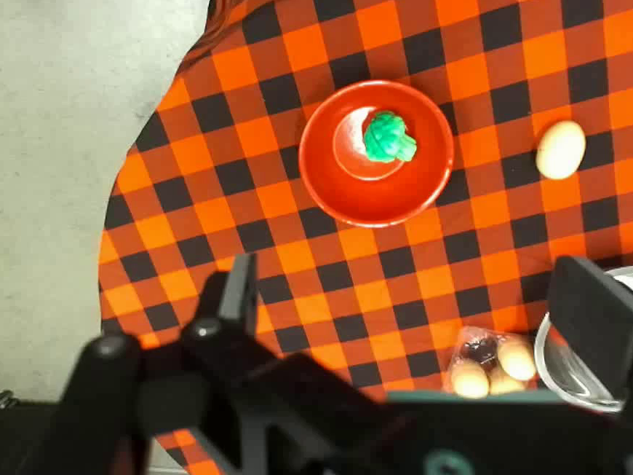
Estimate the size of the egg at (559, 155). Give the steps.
True size ≈ 6.4 cm
Endpoints: (554, 178), (567, 121)
Apparent size = sqrt((567 - 554)^2 + (178 - 121)^2) = 58 px
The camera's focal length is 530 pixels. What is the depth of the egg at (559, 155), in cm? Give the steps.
Distance from the camera = focal length * true size / apparent size = 530 * 6.4 / 58 = 58.5 cm
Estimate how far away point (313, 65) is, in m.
0.603
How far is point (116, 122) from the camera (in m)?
1.483
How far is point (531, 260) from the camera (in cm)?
67.4
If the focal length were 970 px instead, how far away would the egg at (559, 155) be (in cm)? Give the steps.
Distance from the camera = focal length * true size / apparent size = 970 * 6.4 / 58 = 107.0 cm
